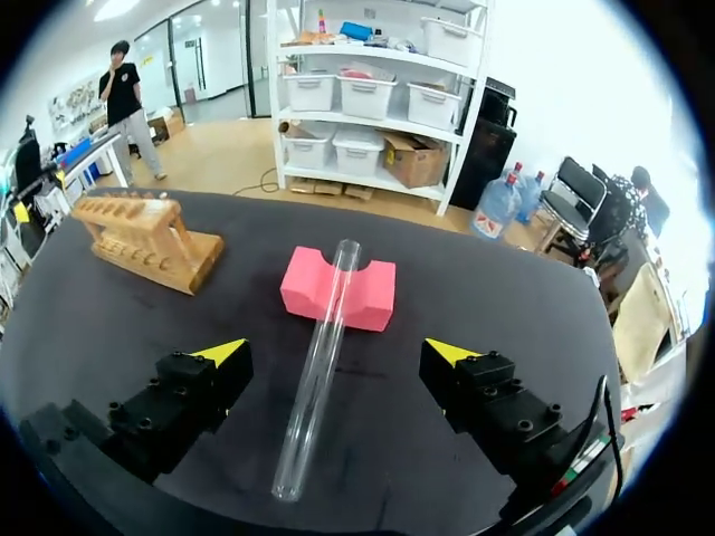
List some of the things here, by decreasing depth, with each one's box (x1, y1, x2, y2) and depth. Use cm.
1. cardboard box: [147, 108, 185, 140]; 245.9 cm
2. white storage shelf: [284, 155, 445, 201]; 143.9 cm
3. white plastic bin: [284, 123, 336, 169]; 139.7 cm
4. large water bottle: [516, 171, 544, 224]; 133.2 cm
5. white plastic bin: [333, 126, 384, 176]; 130.5 cm
6. cardboard box: [382, 132, 447, 189]; 125.7 cm
7. large water bottle: [471, 172, 522, 240]; 115.1 cm
8. white plastic bin: [284, 74, 335, 112]; 105.0 cm
9. white plastic bin: [336, 76, 398, 119]; 101.2 cm
10. white plastic bin: [408, 83, 461, 131]; 101.2 cm
11. pink foam block: [280, 247, 395, 332]; 16.4 cm

